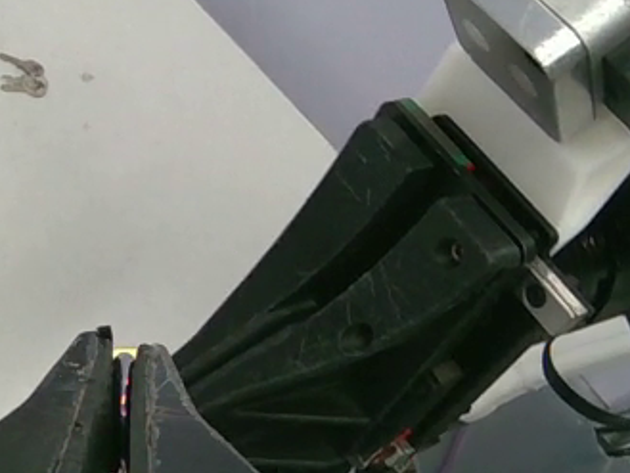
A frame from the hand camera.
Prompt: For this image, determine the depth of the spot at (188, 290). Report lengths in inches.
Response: 27

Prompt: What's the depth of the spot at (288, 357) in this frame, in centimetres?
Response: 23

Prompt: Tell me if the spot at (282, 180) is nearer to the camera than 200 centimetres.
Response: Yes

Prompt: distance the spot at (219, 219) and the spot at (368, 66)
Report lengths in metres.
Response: 0.24

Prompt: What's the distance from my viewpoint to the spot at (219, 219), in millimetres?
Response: 744

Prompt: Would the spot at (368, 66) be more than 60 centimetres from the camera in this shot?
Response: Yes

